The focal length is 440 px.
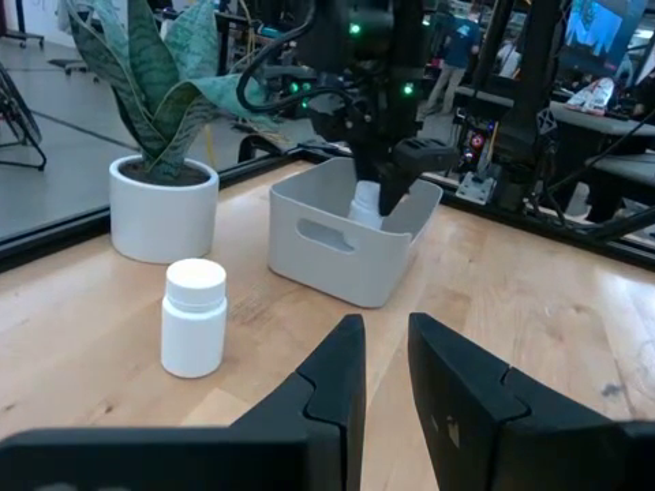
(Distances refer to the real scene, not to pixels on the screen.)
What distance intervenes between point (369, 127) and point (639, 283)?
458 millimetres

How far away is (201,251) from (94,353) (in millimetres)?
154

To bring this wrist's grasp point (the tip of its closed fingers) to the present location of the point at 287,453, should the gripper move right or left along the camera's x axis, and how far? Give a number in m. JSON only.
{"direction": "left", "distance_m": 0.017}

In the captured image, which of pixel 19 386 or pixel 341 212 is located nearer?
pixel 19 386

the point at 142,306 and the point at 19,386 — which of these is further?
the point at 142,306

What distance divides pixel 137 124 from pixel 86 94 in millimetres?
3999

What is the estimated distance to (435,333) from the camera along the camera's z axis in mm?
91

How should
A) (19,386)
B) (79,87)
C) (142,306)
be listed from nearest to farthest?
(19,386) < (142,306) < (79,87)

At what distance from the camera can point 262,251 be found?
1.515 ft

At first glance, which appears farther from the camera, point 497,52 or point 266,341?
point 497,52

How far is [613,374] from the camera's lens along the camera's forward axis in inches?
14.84

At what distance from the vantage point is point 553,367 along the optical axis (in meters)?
0.371

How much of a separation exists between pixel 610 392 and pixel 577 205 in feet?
2.614

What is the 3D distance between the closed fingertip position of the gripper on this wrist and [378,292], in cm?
28.4

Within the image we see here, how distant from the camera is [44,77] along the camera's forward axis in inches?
155.12

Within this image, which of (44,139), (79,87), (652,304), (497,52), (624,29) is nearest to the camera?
(652,304)

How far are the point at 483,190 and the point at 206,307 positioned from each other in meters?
0.593

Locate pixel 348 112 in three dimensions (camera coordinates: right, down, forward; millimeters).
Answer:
(19, -116, 386)

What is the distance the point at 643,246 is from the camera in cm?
67.5

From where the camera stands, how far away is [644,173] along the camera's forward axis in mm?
972

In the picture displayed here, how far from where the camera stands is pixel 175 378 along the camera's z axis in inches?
11.21

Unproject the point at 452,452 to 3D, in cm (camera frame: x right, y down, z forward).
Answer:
(2.1, 3.6, 7.4)

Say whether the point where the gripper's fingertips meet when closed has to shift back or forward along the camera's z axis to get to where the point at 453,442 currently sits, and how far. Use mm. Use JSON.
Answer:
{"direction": "back", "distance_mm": 35}

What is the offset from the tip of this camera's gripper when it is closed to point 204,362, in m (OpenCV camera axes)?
(-0.093, 0.055, 0.176)

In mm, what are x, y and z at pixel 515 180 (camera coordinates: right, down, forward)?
(296, -102, 688)

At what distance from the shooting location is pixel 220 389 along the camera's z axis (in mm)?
283

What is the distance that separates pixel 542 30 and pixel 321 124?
362 mm
